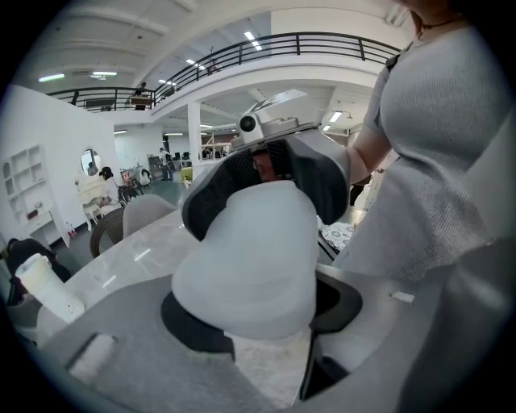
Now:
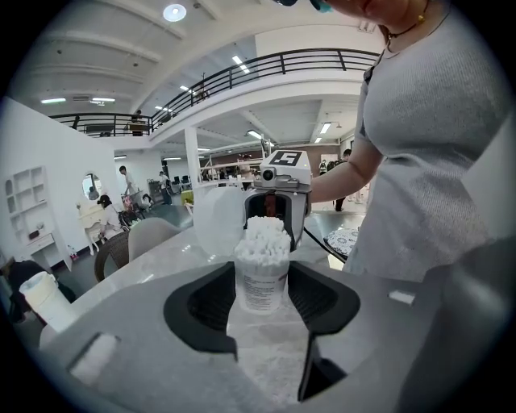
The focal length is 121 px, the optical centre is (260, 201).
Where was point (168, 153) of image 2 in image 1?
[169, 128]
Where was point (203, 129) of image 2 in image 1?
[207, 105]
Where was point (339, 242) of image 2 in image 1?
[333, 235]
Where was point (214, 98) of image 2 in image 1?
[221, 73]
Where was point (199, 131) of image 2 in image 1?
[203, 107]
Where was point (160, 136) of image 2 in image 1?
[162, 111]
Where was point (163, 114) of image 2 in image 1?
[166, 87]
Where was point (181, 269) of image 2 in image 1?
[172, 248]
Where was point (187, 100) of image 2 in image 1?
[192, 74]
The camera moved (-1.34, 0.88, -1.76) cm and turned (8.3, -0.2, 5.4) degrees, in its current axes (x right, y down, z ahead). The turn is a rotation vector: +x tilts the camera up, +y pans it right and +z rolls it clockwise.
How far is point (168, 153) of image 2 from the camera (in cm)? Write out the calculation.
Match in image 1: (169, 128)
Lens distortion: too large to triangulate
Depth by eye ≈ 492.0 cm
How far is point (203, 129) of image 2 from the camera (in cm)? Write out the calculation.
Match in image 1: (207, 105)
Lens distortion: too large to triangulate
Depth by eye ≈ 378.4 cm
